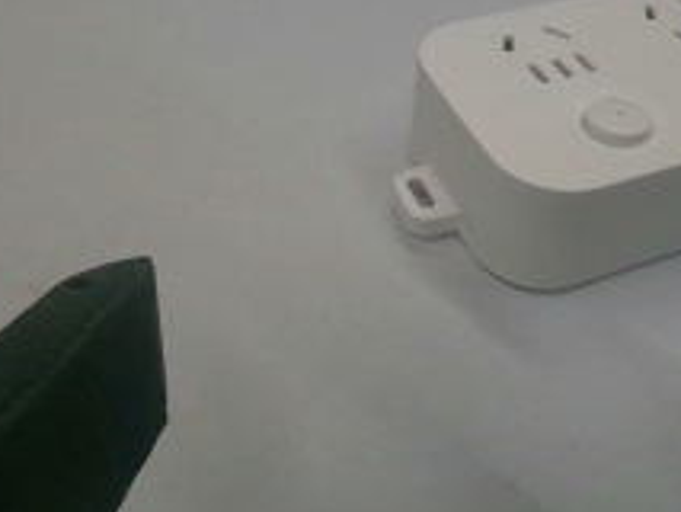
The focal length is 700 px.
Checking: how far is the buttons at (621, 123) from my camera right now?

Close to 5.6 inches.

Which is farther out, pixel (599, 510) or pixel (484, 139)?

That's pixel (484, 139).

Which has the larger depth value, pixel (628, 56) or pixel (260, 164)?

Pixel (260, 164) is deeper.

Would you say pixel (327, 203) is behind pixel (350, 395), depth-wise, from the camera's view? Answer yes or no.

yes

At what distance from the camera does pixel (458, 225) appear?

Its depth is about 6.4 inches.

